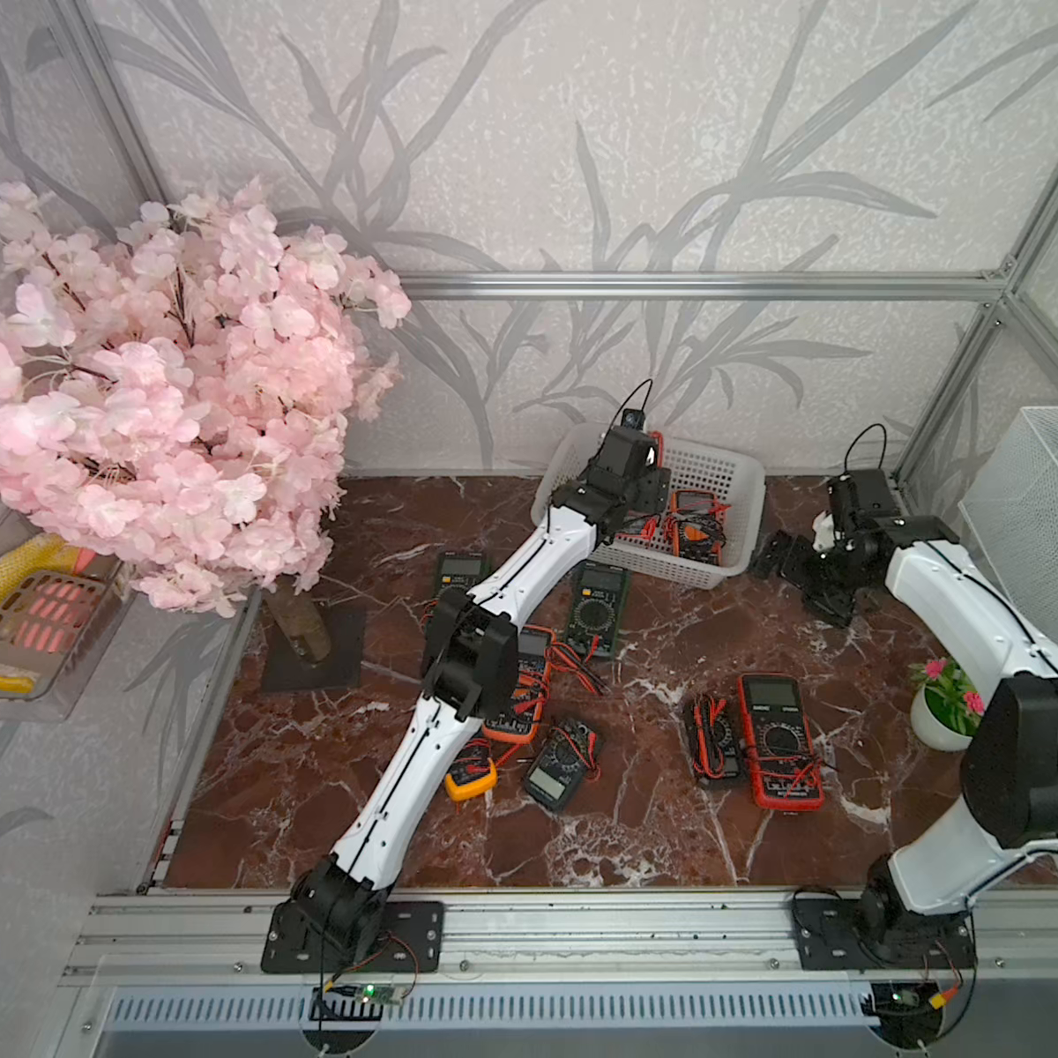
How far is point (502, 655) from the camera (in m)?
0.656
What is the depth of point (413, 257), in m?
0.949
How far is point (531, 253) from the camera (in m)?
0.951
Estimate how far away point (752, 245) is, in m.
0.944
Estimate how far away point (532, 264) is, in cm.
96.1
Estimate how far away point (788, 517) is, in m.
1.173
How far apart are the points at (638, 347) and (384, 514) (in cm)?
53.5
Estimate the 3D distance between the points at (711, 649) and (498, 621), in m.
0.453
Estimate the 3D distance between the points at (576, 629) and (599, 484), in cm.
26.3
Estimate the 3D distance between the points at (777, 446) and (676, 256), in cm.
44.2
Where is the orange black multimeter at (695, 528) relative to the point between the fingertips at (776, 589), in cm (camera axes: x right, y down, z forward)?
-7.9, -8.6, 17.2
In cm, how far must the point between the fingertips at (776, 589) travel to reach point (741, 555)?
9.7
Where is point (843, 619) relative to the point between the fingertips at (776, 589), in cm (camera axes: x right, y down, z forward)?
6.2, 3.2, -7.5
